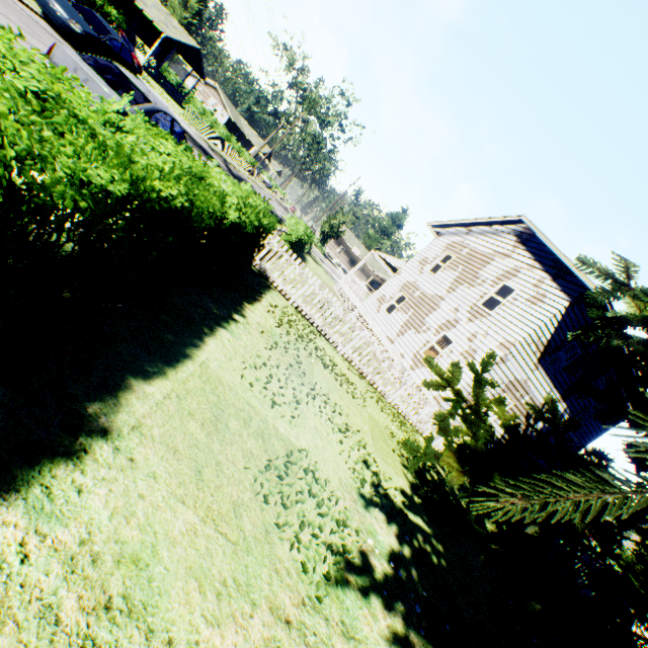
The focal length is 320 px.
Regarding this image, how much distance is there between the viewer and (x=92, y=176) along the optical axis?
81.1 inches

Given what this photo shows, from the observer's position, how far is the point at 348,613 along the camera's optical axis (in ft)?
10.9

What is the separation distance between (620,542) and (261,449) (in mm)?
4738

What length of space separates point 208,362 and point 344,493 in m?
2.85

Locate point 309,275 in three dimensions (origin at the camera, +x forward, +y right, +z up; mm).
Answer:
(10695, -485, 1588)

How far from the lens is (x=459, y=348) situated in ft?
47.9

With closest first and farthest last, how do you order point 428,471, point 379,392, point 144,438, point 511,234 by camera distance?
point 144,438 → point 428,471 → point 379,392 → point 511,234

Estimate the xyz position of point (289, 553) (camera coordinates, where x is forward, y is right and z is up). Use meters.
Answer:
(3.28, -0.35, -2.32)

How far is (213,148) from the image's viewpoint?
108ft

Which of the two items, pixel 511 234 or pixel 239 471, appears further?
pixel 511 234

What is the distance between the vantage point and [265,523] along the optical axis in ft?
10.9

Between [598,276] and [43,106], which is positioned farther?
[598,276]

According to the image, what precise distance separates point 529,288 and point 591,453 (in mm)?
12891

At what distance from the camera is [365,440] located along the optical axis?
7.08 metres

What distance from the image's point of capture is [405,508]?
629 cm

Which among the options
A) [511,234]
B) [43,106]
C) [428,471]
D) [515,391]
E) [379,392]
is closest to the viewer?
[43,106]

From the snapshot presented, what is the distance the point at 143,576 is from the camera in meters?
2.18

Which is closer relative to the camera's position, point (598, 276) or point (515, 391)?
point (598, 276)

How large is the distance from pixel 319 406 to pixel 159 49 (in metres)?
56.8

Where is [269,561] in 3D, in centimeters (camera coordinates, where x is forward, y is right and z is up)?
(304, -51, -222)

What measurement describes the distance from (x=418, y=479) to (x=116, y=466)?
7480 millimetres

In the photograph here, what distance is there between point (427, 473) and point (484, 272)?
11.1 meters

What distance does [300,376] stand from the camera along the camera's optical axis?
691 centimetres
